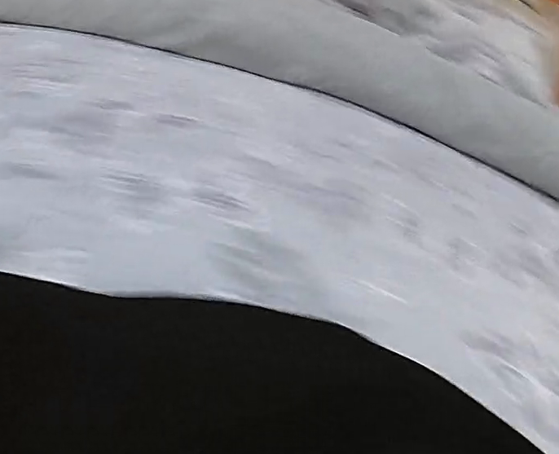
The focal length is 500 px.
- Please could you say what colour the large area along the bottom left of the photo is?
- It is black.
- Which has the larger distance to the camera, pixel x=419, y=229 or pixel x=55, y=39?
- Pixel x=55, y=39 is farther.
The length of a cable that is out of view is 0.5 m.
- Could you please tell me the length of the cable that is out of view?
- The cable is 0.5 m long.
- Camera distance of pixel x=81, y=117?
- That's 22.0 inches.
- Who's closer to the camera, pixel x=296, y=50 or pixel x=142, y=200?
- Should be pixel x=142, y=200.
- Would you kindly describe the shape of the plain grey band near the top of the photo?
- It is a long band that curves gently downward to the right.
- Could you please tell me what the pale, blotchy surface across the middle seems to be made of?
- Fabric, it seems
- Which has the larger depth value, the spot at x=152, y=450 or the spot at x=112, y=189?
- Probably the spot at x=112, y=189.
